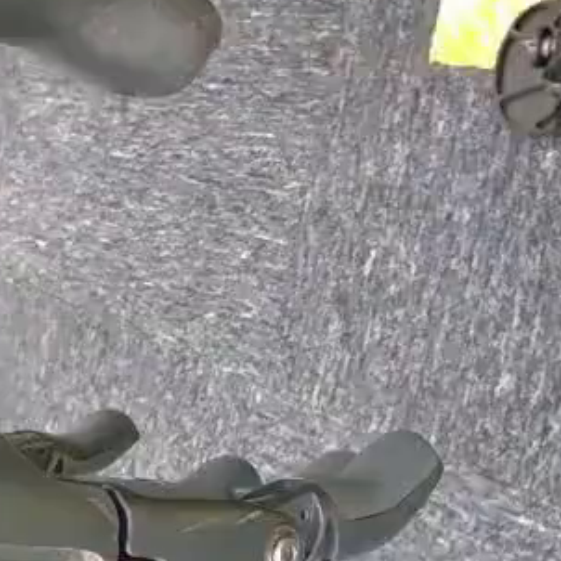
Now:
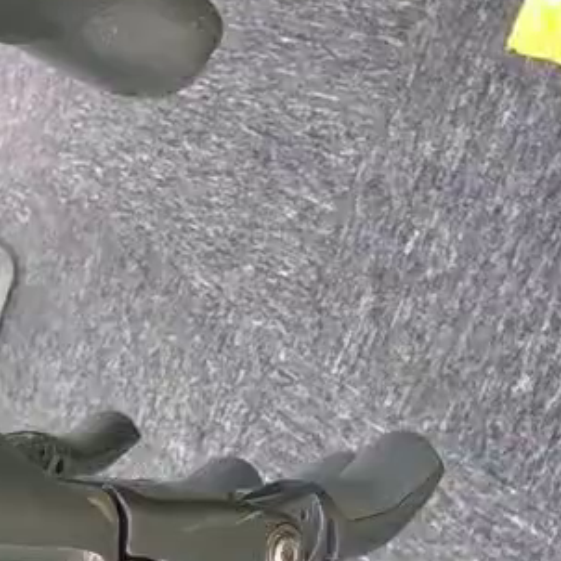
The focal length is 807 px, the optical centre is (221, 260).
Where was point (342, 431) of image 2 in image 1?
hidden
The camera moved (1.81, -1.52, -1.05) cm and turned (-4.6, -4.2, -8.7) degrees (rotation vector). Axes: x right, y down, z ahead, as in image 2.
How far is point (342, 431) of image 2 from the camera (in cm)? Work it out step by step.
Same point in image 1: hidden, so can't triangulate
Estimated depth: about 75.8 cm
